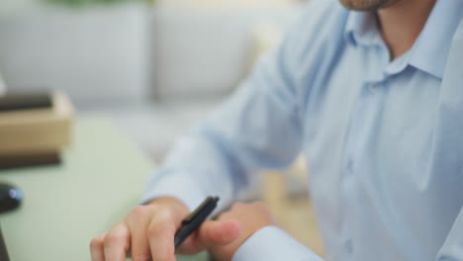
lens-to-black pen distance: 3.9 ft.
lens-to-spot at pixel column 426, row 140 distance: 3.9 ft.
lens-to-spot at pixel column 315, row 160 distance: 4.7 ft.
lens-to-spot at pixel column 393, row 163 distance: 4.1 ft.
lens-to-spot at pixel column 367, row 170 distance: 4.3 ft.
straight-line distance the black pen located at column 195, row 219 to the spot at pixel column 315, row 160: 1.1 ft.
